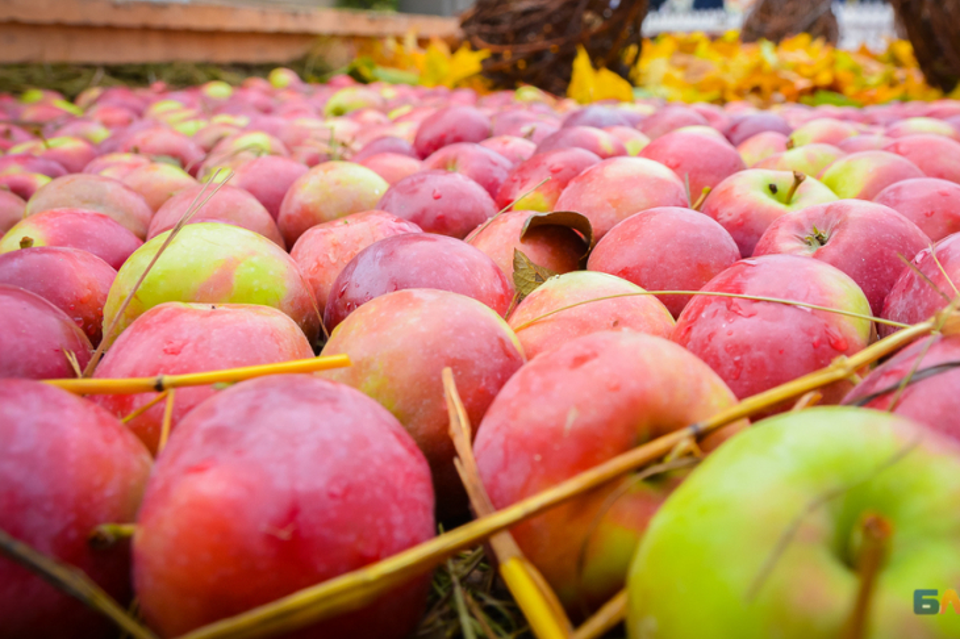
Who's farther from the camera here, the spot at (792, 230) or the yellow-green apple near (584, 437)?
spot at (792, 230)

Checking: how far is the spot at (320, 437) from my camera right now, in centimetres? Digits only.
23.8

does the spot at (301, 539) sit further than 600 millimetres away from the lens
no

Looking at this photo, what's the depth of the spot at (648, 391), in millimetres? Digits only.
243

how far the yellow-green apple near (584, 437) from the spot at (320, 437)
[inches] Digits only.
2.7

